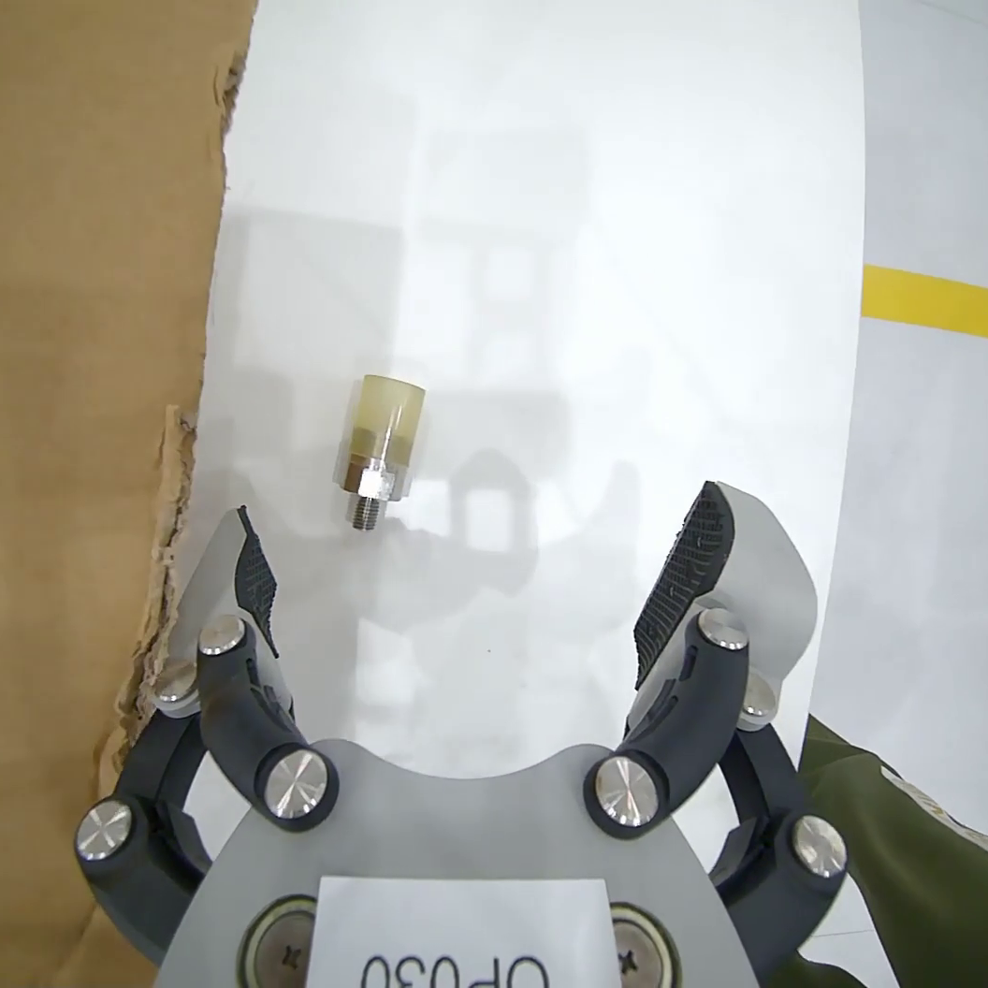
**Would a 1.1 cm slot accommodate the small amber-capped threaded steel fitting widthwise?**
no

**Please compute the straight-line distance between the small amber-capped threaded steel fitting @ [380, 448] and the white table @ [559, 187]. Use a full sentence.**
The segment joining the small amber-capped threaded steel fitting and the white table has a length of 13.6 cm.

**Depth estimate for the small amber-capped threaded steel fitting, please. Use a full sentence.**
The camera sees the small amber-capped threaded steel fitting at a depth of 17.6 cm.

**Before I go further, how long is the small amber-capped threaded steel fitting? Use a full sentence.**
Tip to tip, the small amber-capped threaded steel fitting measures about 6.2 cm.

